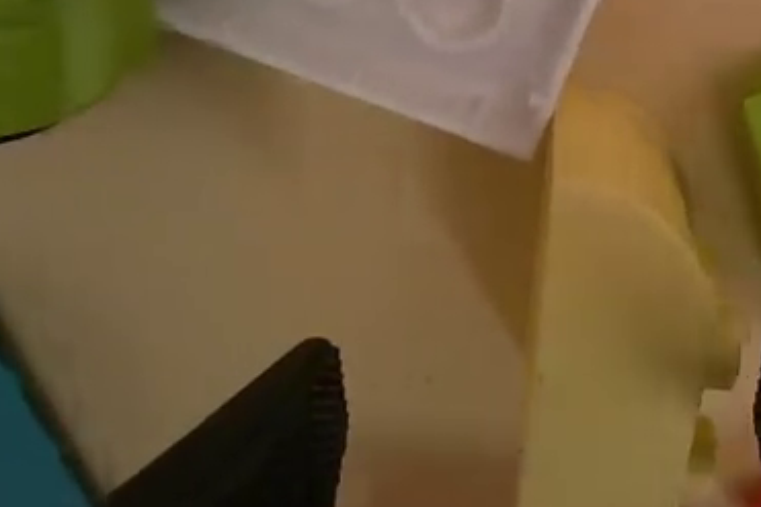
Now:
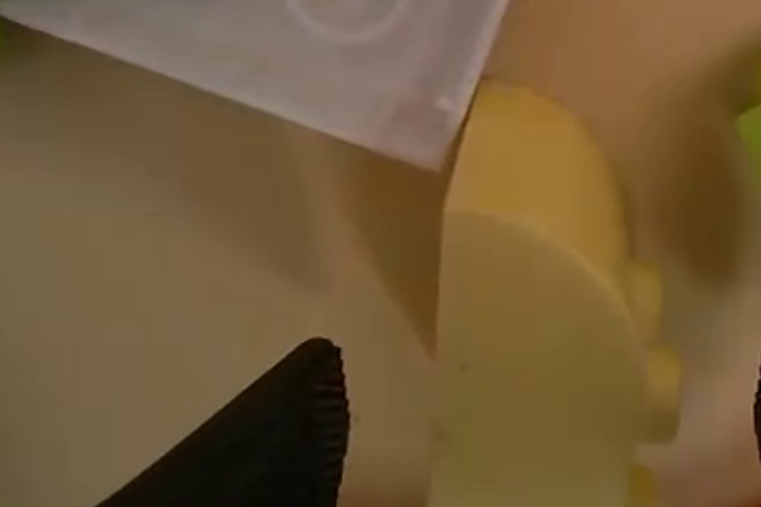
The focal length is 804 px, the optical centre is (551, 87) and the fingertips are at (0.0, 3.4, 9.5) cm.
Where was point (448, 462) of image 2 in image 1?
[544, 405]
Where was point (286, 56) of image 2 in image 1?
[401, 61]
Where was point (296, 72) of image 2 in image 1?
[409, 75]
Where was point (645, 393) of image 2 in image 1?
[708, 347]
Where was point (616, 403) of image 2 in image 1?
[684, 356]
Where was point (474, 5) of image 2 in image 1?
[564, 17]
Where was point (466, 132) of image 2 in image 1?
[554, 127]
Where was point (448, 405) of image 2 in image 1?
[546, 353]
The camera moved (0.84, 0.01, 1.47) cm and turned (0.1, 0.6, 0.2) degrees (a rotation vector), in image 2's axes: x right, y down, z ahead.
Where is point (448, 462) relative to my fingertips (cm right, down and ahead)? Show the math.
Same point in image 1: (544, 405)
Lens distortion: small
Without the rotation = (544, 405) rotated by (-0.1, -0.6, -0.2) degrees = (537, 407)
Disparity in x = 537 - 448 = 89 px
Pixels from centre = 537 - 551 = -14 px
Depth = (focal length * move right - pixels from centre * move ahead) / disparity = (804 * 0.84 - (-14) * 1.47) / 89 = (675.36 - (-20.58)) / 89 = 695.94 / 89 = 7.8 cm
Right of the camera = (x - centre x) * depth / focal length = (448 - 551) * 7.8 / 804 = -1.0 cm
Down from the camera = (y - centre y) * depth / focal length = (462 - 87) * 7.8 / 804 = 3.6 cm
From the fingertips = (right, down, depth) - fingertips = (-1.0, 3.6, 7.8) - (0.0, 3.4, 9.5) = (-1.0, 0.2, -1.7) cm
Between the fingers? yes
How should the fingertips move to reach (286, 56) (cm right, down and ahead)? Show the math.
Same point in image 1: (401, 61)
Lens distortion: small
Without the rotation = (401, 61) rotated by (-0.1, -0.6, -0.2) degrees = (392, 63)
Disparity in x = 392 - 286 = 106 px
Pixels from centre = 392 - 551 = -159 px
Depth = (focal length * move right - pixels from centre * move ahead) / disparity = (804 * 0.84 - (-159) * 1.47) / 106 = (675.36 - (-233.73)) / 106 = 909.09 / 106 = 8.6 cm
Right of the camera = (x - centre x) * depth / focal length = (286 - 551) * 8.6 / 804 = -2.8 cm
Down from the camera = (y - centre y) * depth / focal length = (56 - 87) * 8.6 / 804 = -0.3 cm
From the fingertips = (right, down, depth) - fingertips = (-2.8, -0.3, 8.6) - (0.0, 3.4, 9.5) = (-2.8, -3.7, -0.9) cm
Between the fingers? no
